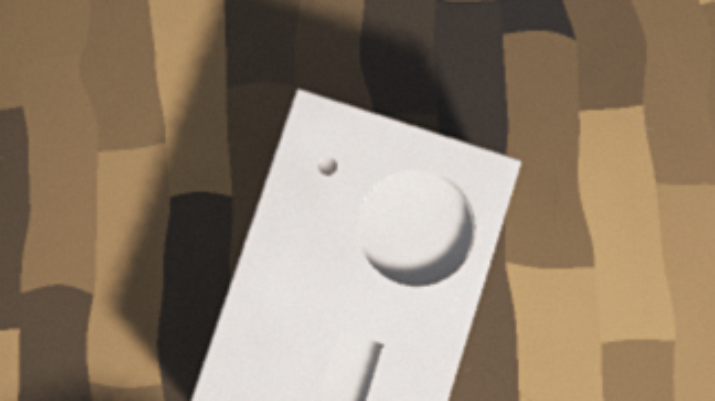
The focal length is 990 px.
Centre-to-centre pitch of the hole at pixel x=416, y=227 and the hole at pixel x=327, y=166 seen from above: 3.1 cm
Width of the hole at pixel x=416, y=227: 3.4 cm
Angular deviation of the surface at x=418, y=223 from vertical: 90 deg
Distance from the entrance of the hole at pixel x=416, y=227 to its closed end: 0.9 cm
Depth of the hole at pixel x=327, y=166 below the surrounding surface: 0.4 cm
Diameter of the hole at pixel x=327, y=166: 0.6 cm
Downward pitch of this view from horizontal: 85 deg
